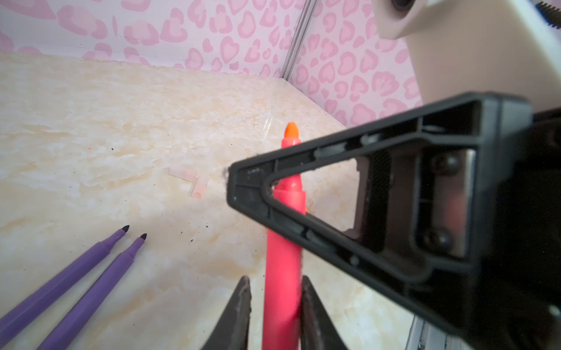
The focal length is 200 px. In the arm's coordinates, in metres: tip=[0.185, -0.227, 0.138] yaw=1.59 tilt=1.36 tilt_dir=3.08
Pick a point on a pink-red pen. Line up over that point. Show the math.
Pink-red pen: at (282, 257)
Where the gripper would land: (271, 288)
Gap right in the image ~ -0.006 m, after correcting for the viewing angle (in raw pixels, the point is right of the landing spot)
Gap up in the image ~ 0.000 m
Image right, in the arm's axes = (cos(yaw), sin(yaw)) = (cos(1.59), sin(1.59)) = (-0.019, 1.000)
Image up, in the arm's axes = (-sin(yaw), cos(yaw)) = (-1.000, -0.019)
Move = gap right * image right + gap up * image up = -0.006 * (-0.019, 1.000) + 0.000 * (-1.000, -0.019) = (0.000, -0.006) m
New position = tip + move = (0.185, -0.227) + (0.000, -0.006) = (0.185, -0.233) m
Length of the move = sqrt(0.000**2 + (-0.006)**2) = 0.006 m
Lined up before moving (within 0.02 m)? 0.006 < 0.02, so yes
